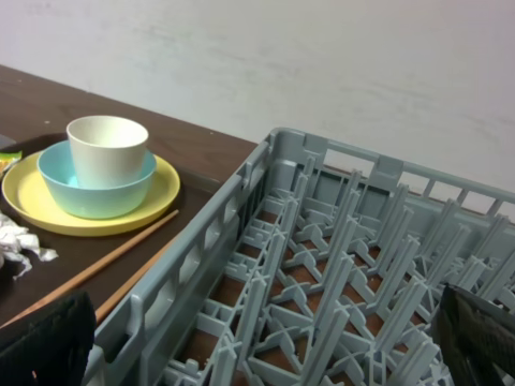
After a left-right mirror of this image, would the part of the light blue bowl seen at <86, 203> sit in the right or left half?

right

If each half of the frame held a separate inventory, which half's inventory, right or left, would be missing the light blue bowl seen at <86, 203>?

right

